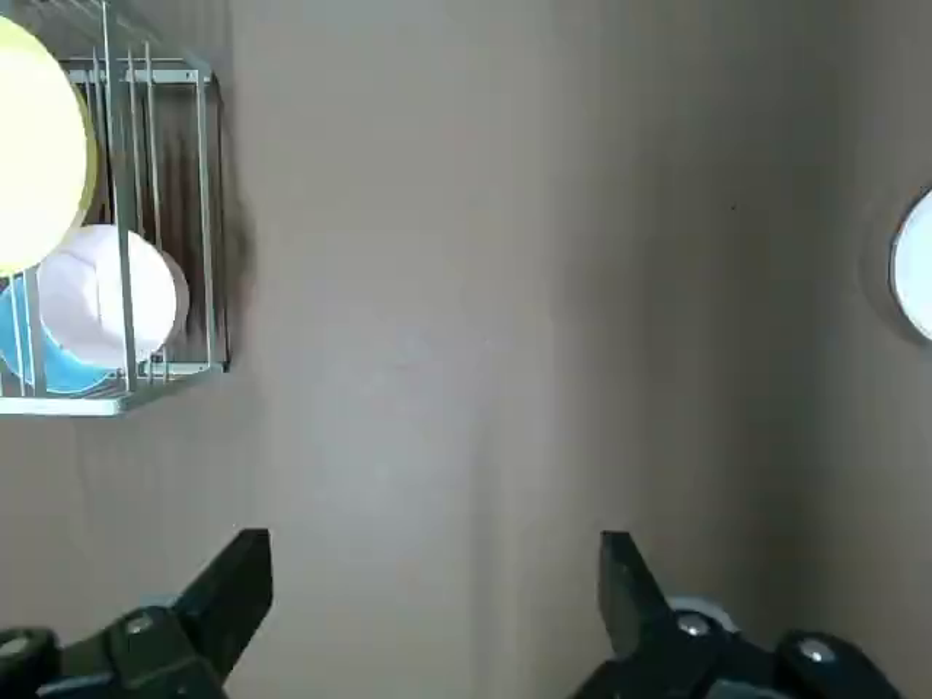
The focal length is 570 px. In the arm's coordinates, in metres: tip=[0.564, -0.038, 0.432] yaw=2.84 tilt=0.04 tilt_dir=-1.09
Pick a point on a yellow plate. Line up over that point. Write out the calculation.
Yellow plate: pixel (47, 131)
Spot straight below the gripper: (479, 364)
Error right in the picture: about -0.302 m
Error up in the picture: about 0.189 m
Picture right, in the arm's axes = (cos(yaw), sin(yaw)) = (cos(2.84), sin(2.84)) = (-0.955, 0.297)
Picture up, in the arm's axes = (-sin(yaw), cos(yaw)) = (-0.297, -0.955)
Move = error right * picture right + error up * picture up = -0.302 * (-0.955, 0.297) + 0.189 * (-0.297, -0.955) = (0.232, -0.270) m
New position = tip + move = (0.564, -0.038) + (0.232, -0.270) = (0.796, -0.308) m
Distance to move = sqrt(0.232^2 + (-0.270)^2) = 0.356 m
Already lined up (within 0.02 m)? 0.356 >= 0.02, so no
